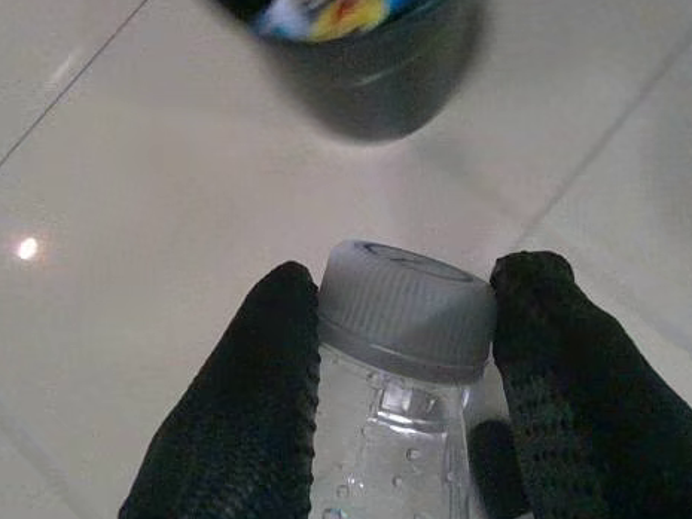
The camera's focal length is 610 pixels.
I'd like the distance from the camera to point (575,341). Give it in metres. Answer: approx. 0.073 metres
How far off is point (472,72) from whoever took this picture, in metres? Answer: approx. 0.690 metres
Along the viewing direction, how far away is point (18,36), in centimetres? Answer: approx. 82.1 centimetres
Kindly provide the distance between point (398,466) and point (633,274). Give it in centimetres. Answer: approx. 60.9 centimetres
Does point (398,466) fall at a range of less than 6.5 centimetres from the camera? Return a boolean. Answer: false
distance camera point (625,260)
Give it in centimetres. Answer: approx. 63.9 centimetres
